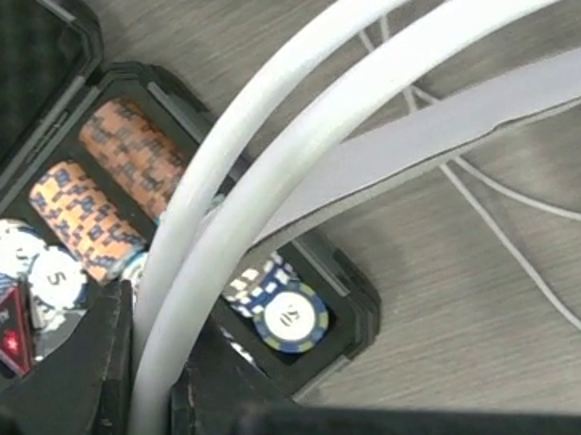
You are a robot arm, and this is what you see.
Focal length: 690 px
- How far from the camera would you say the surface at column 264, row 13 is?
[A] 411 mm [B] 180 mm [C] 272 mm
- A
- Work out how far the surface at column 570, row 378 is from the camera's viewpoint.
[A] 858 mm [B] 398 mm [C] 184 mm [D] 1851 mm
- B
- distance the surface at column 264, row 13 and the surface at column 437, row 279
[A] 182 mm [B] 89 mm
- A
